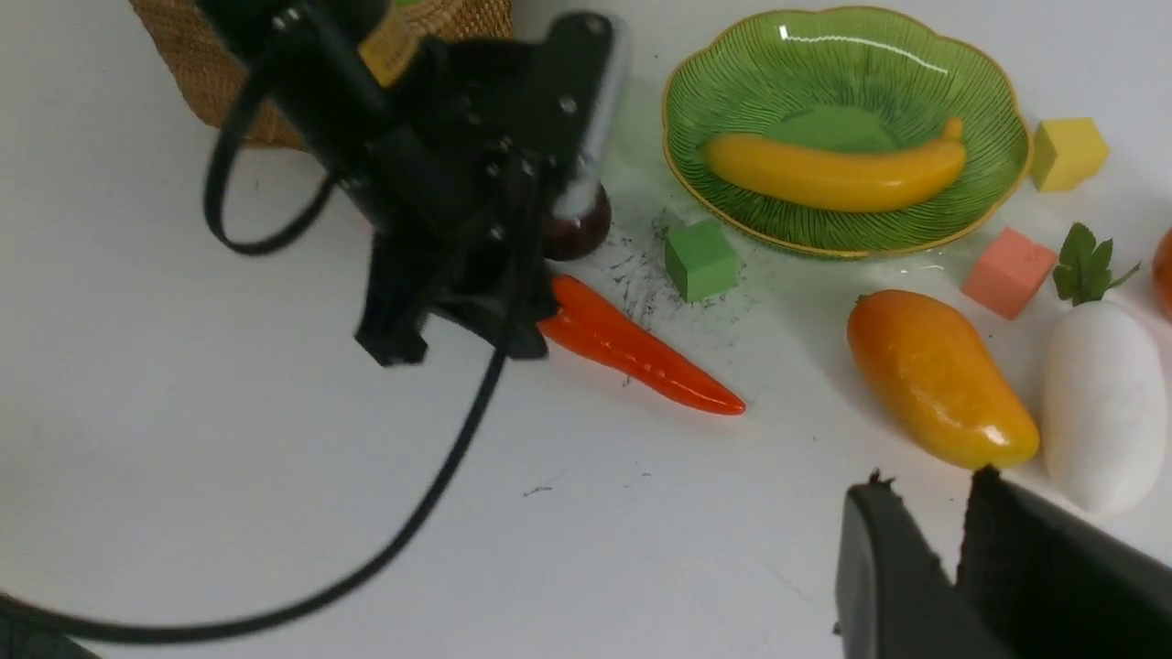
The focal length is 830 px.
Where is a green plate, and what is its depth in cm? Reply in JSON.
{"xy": [840, 79], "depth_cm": 65.0}
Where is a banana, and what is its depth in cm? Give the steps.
Location: (819, 179)
Edges: (721, 178), (964, 161)
Size in pixels = √((964 − 721)² + (178 − 161)²) = 244 px
Actual size ≈ 16.0 cm
Depth = focal length × actual size ÷ size in pixels = 830 × 16.0 ÷ 244 = 54.4 cm
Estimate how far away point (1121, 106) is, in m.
0.630
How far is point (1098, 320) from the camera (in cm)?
46.4
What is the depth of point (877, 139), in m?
0.625
